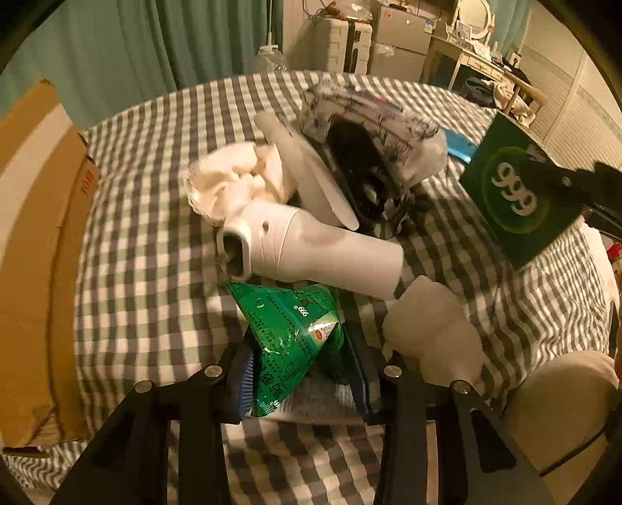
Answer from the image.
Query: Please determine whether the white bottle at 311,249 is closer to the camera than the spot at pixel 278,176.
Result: yes
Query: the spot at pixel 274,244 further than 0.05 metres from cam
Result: yes
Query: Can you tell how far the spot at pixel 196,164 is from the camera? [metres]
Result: 0.13 metres
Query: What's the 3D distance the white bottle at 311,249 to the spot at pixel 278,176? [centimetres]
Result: 6 centimetres
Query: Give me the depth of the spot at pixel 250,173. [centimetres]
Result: 15 centimetres
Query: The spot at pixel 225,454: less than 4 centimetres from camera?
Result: no
